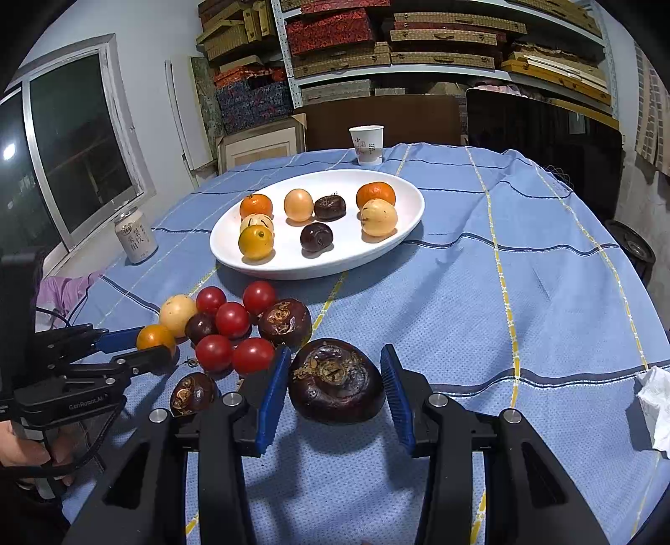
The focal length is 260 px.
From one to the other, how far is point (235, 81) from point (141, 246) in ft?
5.17

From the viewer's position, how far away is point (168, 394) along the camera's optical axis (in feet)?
0.54

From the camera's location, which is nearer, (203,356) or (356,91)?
(203,356)

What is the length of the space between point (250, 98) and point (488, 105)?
139.4 cm

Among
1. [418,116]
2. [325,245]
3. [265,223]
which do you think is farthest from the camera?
[418,116]

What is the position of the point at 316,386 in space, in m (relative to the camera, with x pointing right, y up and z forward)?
(-0.009, -0.043, 0.106)

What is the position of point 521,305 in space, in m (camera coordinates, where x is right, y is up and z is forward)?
(0.153, -0.016, 0.173)

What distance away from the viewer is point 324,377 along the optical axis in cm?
10.8

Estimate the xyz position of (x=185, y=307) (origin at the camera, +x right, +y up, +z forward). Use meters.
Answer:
(-0.139, -0.019, 0.209)

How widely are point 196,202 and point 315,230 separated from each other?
43.6 cm

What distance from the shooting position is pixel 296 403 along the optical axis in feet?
0.35

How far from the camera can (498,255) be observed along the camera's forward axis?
22.8 centimetres

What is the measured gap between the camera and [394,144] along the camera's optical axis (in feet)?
3.86

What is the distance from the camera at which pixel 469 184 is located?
0.38 metres

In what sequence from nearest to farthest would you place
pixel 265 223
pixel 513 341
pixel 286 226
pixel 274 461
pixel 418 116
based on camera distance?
pixel 274 461 → pixel 513 341 → pixel 265 223 → pixel 286 226 → pixel 418 116

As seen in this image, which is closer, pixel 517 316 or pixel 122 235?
pixel 517 316

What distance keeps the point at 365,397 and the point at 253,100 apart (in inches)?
70.91

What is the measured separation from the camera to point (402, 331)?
0.18 metres

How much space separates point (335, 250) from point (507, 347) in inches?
7.28

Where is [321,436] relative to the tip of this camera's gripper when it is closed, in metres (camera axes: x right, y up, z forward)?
(-0.010, -0.053, 0.005)

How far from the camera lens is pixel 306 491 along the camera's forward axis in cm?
10.9

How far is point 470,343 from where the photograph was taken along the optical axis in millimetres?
163

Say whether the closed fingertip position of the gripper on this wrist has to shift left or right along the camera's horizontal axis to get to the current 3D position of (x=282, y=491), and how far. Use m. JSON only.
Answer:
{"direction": "left", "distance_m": 0.032}

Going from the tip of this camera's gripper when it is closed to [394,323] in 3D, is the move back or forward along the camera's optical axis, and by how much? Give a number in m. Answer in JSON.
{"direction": "forward", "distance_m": 0.061}

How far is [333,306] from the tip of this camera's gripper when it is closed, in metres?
0.09

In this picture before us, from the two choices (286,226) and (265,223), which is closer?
(265,223)

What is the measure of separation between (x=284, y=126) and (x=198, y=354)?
1460 mm
